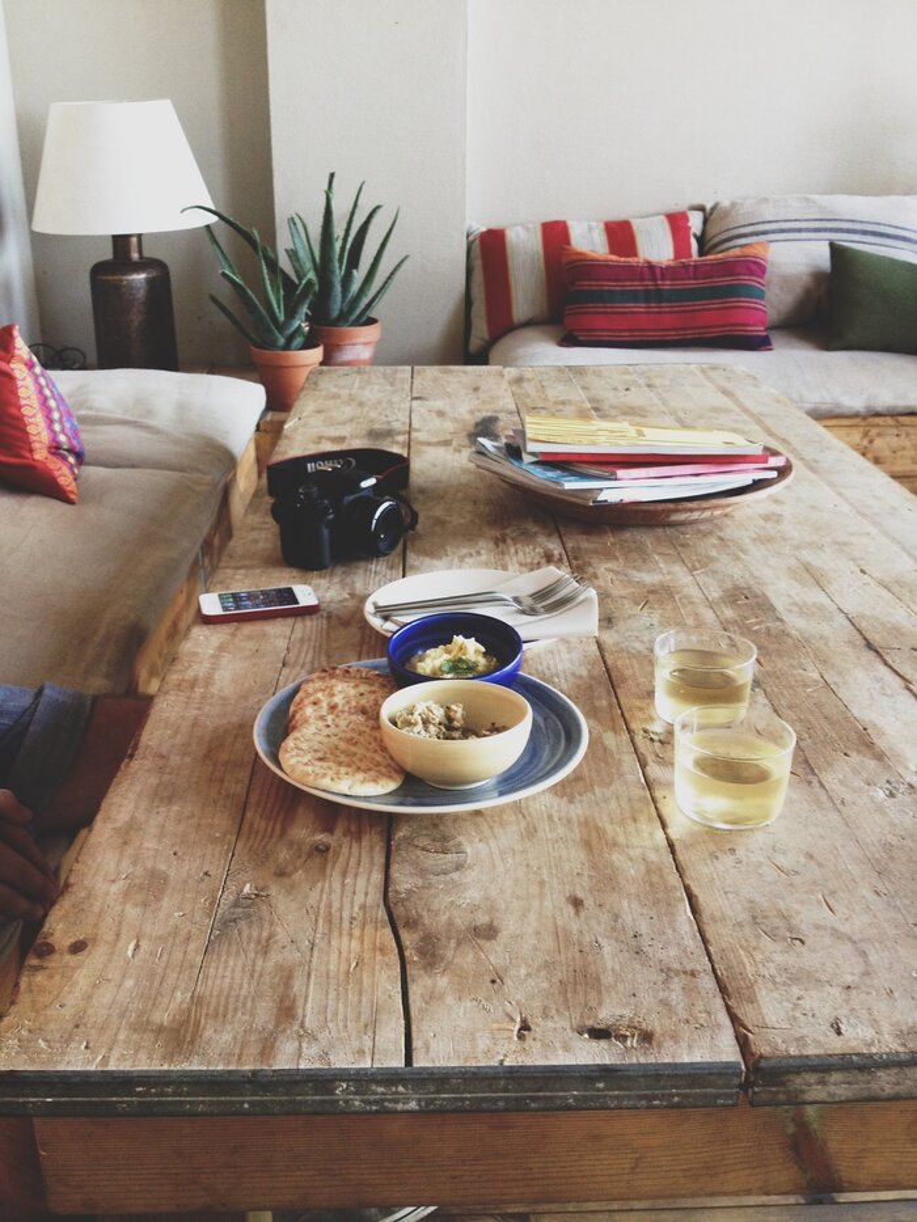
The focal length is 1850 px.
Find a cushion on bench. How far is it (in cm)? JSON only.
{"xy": [539, 271], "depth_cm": 406.2}
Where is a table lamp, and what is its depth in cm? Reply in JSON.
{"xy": [123, 206], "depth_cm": 348.2}
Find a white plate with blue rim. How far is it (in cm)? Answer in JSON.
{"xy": [427, 799], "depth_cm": 155.0}
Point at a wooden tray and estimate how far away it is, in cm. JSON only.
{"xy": [658, 507], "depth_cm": 208.0}
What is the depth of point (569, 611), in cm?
185.5
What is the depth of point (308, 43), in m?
3.806
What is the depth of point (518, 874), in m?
1.497
